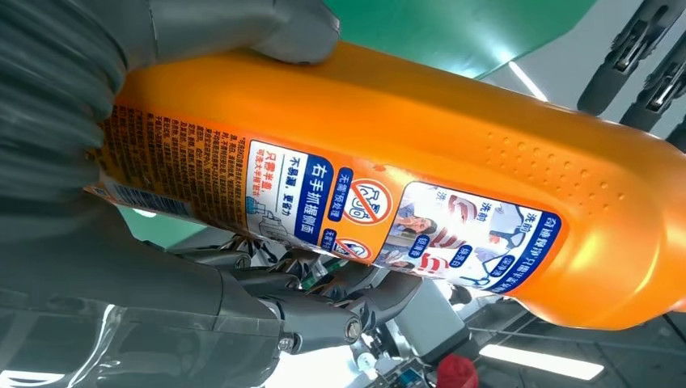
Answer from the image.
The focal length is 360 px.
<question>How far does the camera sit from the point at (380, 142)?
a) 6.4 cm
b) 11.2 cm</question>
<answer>b</answer>
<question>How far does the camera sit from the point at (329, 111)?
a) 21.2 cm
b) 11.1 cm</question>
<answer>b</answer>
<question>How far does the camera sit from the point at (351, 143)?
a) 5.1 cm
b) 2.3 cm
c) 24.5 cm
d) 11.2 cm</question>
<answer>d</answer>
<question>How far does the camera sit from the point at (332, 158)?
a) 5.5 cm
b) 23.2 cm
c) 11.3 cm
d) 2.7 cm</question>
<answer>c</answer>
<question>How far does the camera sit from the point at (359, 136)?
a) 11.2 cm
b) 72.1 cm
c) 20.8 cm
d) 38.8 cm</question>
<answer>a</answer>
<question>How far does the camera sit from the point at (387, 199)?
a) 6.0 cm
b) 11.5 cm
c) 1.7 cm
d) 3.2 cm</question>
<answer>b</answer>
